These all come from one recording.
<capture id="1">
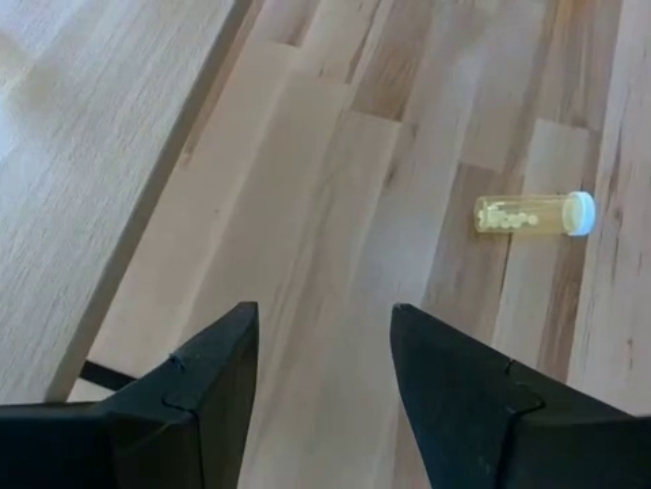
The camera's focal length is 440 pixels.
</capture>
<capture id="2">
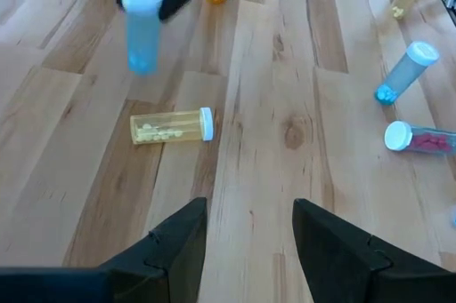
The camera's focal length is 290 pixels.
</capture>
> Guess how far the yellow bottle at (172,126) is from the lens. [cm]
24.1 cm
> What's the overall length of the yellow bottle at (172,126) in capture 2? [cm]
6.6 cm
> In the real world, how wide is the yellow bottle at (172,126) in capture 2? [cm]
2.5 cm
